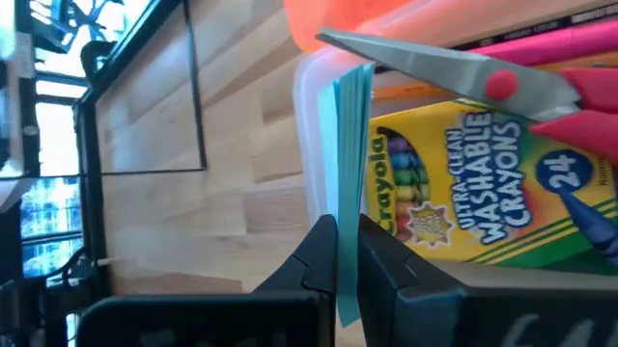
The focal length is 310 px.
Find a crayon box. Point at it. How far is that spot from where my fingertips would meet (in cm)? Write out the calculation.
Where the fingertips would meet: at (345, 228), depth: about 10.9 cm
Crayon box: at (466, 174), depth: about 13.3 cm
Forward = object depth - fingertip depth = 13.3 - 10.9 = 2.4 cm
Right of the fingertips: about 5.4 cm
Down from the fingertips: about -1.9 cm
Total distance = sqrt(forward^2 + right^2 + down^2) = sqrt(2.4^2 + 5.4^2 + (-1.9)^2) = 6.2 cm
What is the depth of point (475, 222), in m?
0.132
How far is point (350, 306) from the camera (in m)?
0.089
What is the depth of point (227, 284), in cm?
31.4
